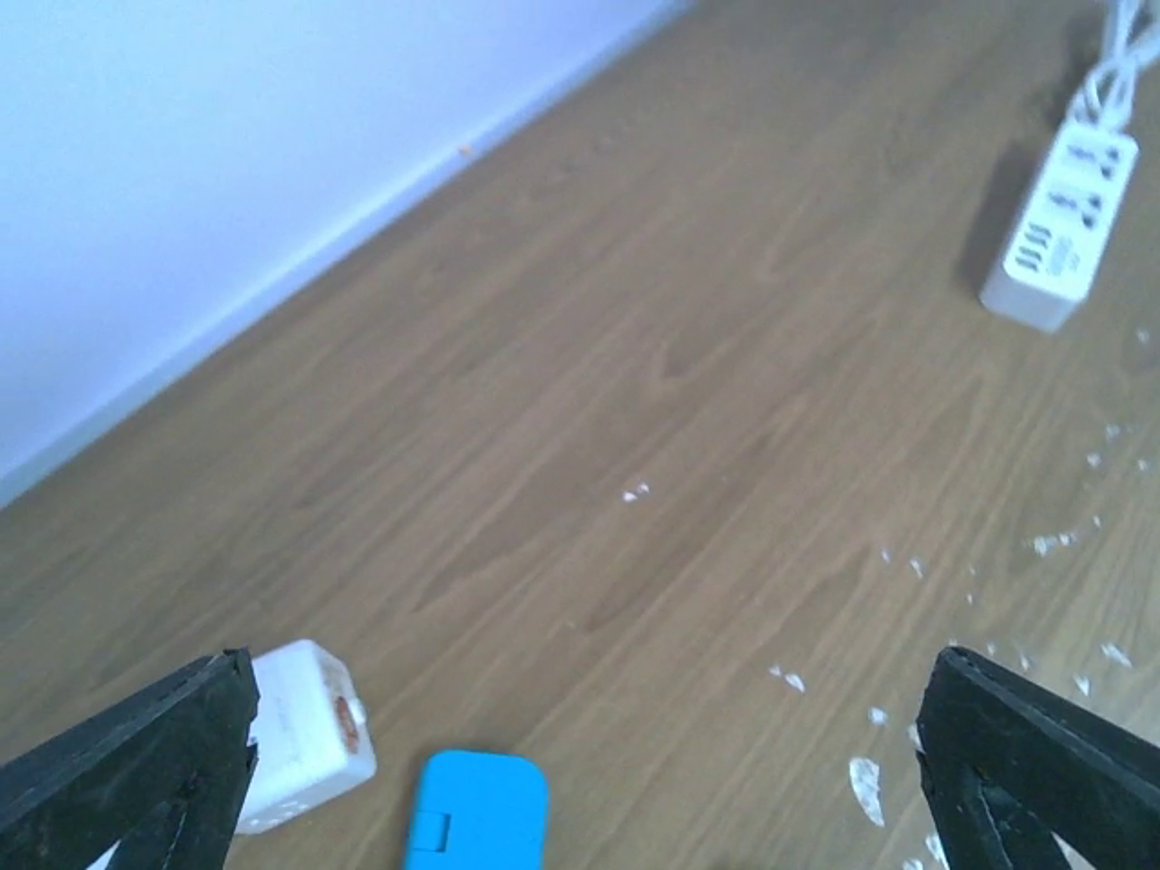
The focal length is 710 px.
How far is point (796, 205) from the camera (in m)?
0.495
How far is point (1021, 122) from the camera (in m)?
0.536
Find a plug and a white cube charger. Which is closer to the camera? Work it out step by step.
Plug: pixel (1044, 270), depth ≈ 42.0 cm
White cube charger: pixel (316, 753), depth ≈ 27.3 cm
Comparison: 27.3 < 42.0
Closer: white cube charger
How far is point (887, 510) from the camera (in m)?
0.380
